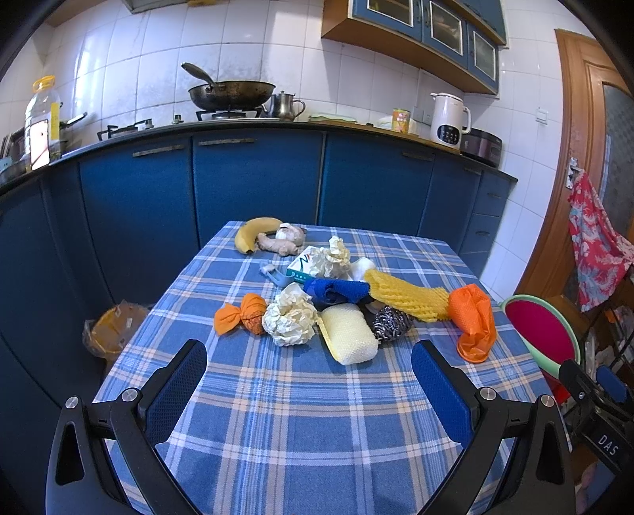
Depth comparison between the surface at (109, 220) and the surface at (426, 307): which is farther? The surface at (109, 220).
How much farther off is the surface at (143, 93) than the surface at (378, 408)? Approx. 49.7 cm.
Depth estimate for the surface at (382, 401), please. Approx. 20.6 cm.
Quick one: depth of the surface at (520, 311)? Approx. 41.6 cm.
Please determine how far apart the surface at (426, 307) and the surface at (143, 93) are. Approx. 132.3 cm.
Kindly provide the distance between the surface at (520, 311) and the surface at (382, 401). Approx. 47.5 cm.
